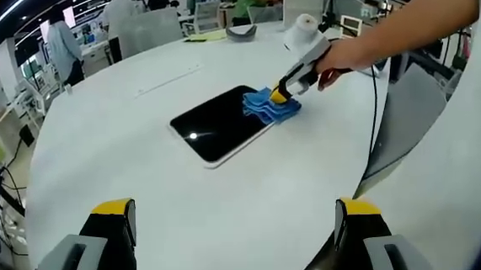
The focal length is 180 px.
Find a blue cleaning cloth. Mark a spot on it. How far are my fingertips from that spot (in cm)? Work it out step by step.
Where the fingertips would meet: at (226, 192), depth ≈ 12.4 cm
Blue cleaning cloth: at (258, 104), depth ≈ 38.5 cm
Ahead = object depth - fingertip depth = 38.5 - 12.4 = 26.1 cm
Right of the fingertips ≈ 6.3 cm
Down from the fingertips ≈ -9.2 cm
Straight-line distance = √(ahead² + right² + down²) = √(26.1² + 6.3² + (-9.2)²) = 28.4 cm
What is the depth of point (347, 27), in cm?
98.7
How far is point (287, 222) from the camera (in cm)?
20.7
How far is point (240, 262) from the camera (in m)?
0.171
